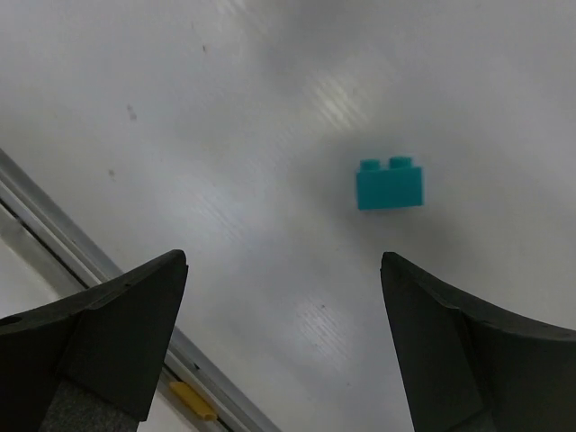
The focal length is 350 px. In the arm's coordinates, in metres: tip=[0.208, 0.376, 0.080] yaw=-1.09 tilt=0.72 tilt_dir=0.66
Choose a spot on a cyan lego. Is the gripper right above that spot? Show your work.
Cyan lego: at (392, 186)
Going straight down, the gripper lands at: (303, 228)
Error right in the image ≈ 0.047 m
Error up in the image ≈ 0.028 m
Image right, in the arm's axes = (cos(yaw), sin(yaw)) = (cos(-1.09), sin(-1.09)) = (0.462, -0.887)
Image up, in the arm's axes = (-sin(yaw), cos(yaw)) = (0.887, 0.462)
Move = error right · image right + error up · image up = 0.047 · (0.462, -0.887) + 0.028 · (0.887, 0.462) = (0.047, -0.029) m
Goal = tip + move = (0.208, 0.376) + (0.047, -0.029) = (0.255, 0.347) m
Length of the move = √(0.047² + (-0.029)²) = 0.055 m
Lined up (within 0.02 m)? 0.055 ≥ 0.02, so no
